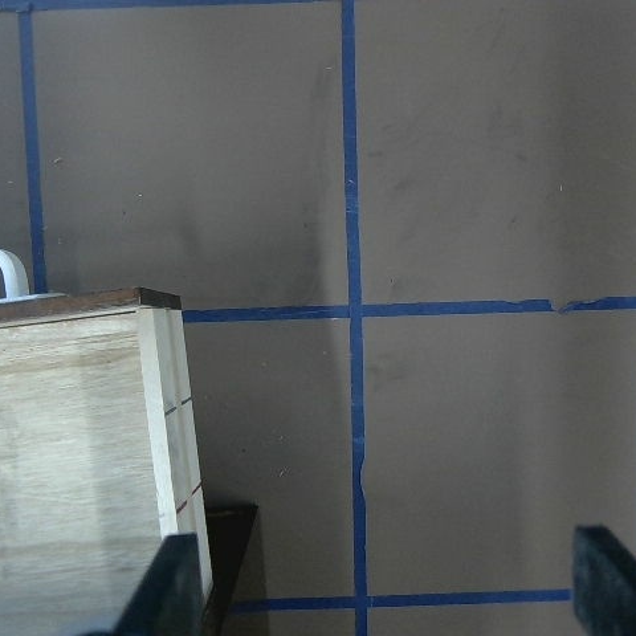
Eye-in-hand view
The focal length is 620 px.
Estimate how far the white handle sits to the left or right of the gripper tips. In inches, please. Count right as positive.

-7.5

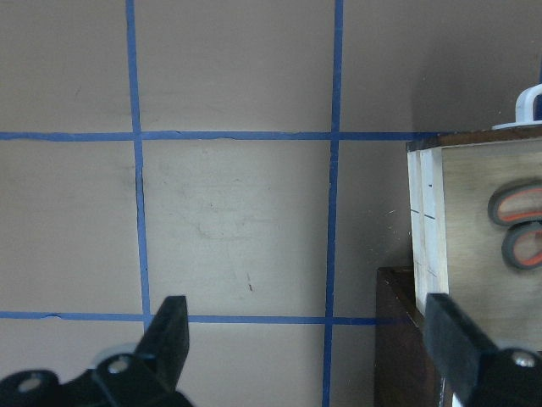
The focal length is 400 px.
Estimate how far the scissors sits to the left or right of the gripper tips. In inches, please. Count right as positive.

8.0

